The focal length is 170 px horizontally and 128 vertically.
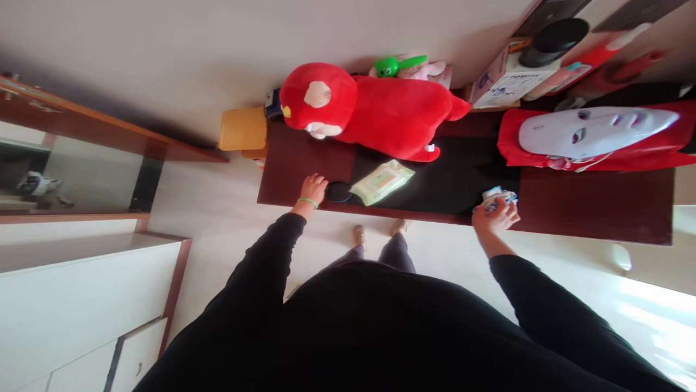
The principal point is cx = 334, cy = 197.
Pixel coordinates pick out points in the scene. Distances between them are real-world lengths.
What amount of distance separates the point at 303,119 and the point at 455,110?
40.9 centimetres

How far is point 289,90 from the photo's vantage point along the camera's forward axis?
0.41 metres

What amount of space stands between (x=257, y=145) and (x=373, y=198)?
0.61m

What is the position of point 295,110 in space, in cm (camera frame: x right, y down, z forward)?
(-9.7, -29.0, 42.4)

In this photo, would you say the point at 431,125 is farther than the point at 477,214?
No

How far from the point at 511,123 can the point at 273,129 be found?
824mm

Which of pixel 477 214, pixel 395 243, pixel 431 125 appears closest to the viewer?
pixel 431 125

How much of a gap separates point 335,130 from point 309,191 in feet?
0.81

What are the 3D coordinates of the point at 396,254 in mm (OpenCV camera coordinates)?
(267, 321, 720)

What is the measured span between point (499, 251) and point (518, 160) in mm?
385

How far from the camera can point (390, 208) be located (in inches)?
23.85

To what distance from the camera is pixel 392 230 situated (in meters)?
1.32

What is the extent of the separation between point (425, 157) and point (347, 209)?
326mm

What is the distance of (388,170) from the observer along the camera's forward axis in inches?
20.67

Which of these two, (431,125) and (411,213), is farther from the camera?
(411,213)

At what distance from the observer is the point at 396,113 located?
1.357ft

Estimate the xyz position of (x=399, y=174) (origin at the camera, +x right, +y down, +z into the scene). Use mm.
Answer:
(203, -94, 522)

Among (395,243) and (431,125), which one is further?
(395,243)

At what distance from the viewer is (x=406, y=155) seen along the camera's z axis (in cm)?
51.1

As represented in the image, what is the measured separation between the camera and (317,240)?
1.25 meters

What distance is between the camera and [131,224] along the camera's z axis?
5.024ft

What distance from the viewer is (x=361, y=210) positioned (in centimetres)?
59.8

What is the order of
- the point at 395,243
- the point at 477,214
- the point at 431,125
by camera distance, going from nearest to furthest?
the point at 431,125
the point at 477,214
the point at 395,243
